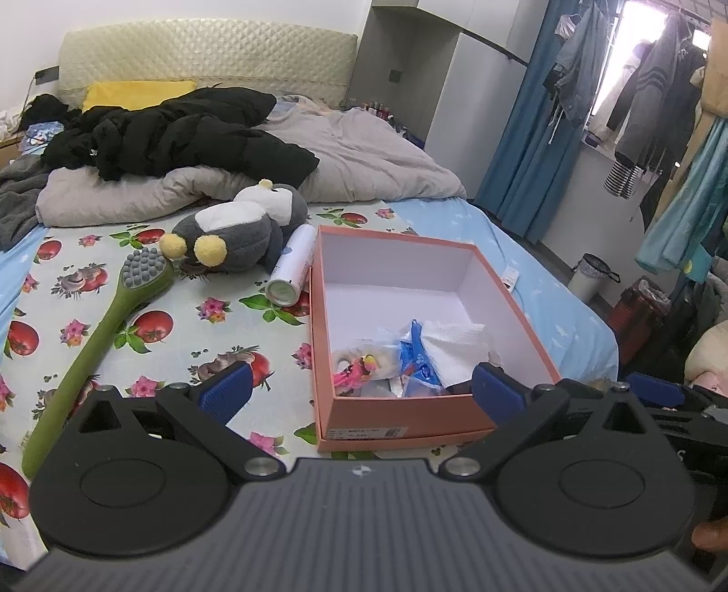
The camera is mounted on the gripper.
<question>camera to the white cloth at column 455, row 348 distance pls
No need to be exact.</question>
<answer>45 centimetres or so.</answer>
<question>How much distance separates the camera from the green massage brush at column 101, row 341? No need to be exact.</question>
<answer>I'd say 38 centimetres.</answer>
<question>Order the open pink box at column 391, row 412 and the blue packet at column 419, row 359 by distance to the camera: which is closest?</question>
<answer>That's the open pink box.</answer>
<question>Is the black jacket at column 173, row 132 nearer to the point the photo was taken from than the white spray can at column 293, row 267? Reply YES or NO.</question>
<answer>NO</answer>
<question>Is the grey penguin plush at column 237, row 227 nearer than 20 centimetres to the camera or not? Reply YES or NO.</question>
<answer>NO</answer>
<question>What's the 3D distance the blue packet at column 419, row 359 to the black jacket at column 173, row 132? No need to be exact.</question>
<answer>~75 centimetres</answer>
